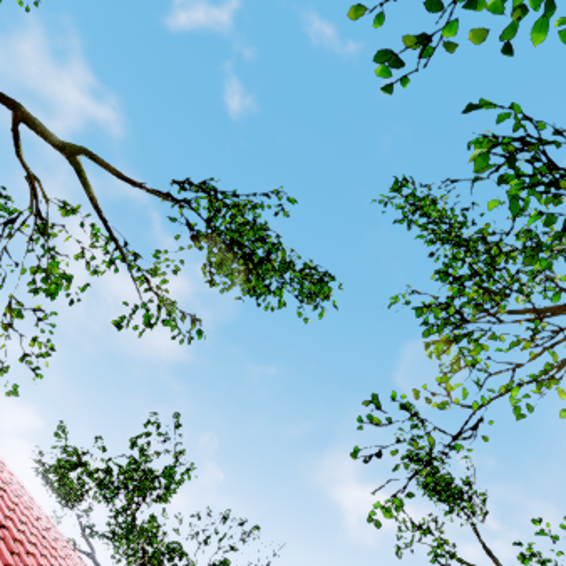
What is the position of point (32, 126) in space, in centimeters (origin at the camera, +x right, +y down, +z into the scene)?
(-499, -307, 1181)

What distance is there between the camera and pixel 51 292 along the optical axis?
12816 mm

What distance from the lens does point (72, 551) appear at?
46.4ft

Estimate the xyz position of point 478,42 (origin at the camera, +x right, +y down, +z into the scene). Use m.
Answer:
(1.01, -1.21, 2.79)

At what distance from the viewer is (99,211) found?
1229 cm

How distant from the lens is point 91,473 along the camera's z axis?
16.9m

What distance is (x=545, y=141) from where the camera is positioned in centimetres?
379

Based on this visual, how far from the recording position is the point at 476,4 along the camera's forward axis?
2.95 meters

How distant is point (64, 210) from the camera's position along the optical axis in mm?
13347

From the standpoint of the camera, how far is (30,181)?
38.5 feet

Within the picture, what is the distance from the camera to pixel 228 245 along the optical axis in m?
12.5

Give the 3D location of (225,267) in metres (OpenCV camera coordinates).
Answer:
(-1.27, -0.27, 12.84)
